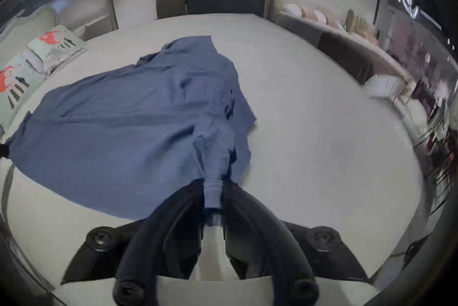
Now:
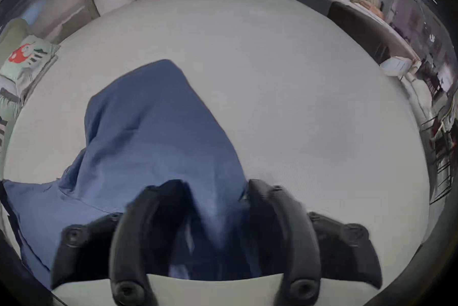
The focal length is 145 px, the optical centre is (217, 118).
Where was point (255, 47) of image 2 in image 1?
[238, 51]
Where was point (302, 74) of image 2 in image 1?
[262, 61]
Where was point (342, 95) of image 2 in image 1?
[288, 71]
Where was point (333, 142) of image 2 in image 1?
[274, 84]
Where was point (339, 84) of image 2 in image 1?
[288, 67]
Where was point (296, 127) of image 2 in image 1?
[251, 76]
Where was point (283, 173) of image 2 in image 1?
[241, 88]
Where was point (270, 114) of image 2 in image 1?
[238, 72]
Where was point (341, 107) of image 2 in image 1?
[285, 74]
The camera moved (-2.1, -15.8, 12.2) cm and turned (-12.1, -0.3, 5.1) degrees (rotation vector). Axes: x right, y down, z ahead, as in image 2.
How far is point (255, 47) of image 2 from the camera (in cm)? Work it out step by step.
Match in image 1: (238, 51)
Lens distortion: too large to triangulate
Estimated depth ~ 21.4 cm
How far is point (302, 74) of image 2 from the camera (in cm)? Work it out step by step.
Match in image 1: (262, 61)
Lens distortion: too large to triangulate
Estimated depth ~ 17.8 cm
